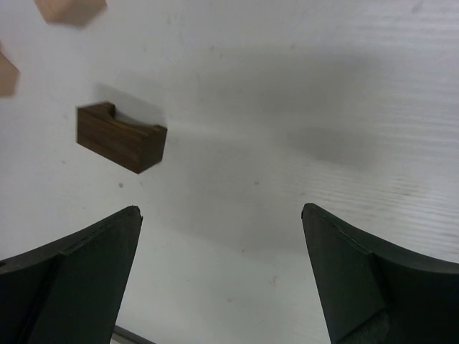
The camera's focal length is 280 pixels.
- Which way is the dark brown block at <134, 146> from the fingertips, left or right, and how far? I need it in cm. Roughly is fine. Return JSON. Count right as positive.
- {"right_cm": -6}
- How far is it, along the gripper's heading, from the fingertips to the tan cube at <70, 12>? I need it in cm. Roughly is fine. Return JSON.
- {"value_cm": 12}
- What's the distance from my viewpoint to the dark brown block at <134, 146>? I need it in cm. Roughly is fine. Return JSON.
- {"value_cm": 19}
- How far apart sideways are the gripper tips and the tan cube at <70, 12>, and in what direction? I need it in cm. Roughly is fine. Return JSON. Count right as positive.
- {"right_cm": -10}
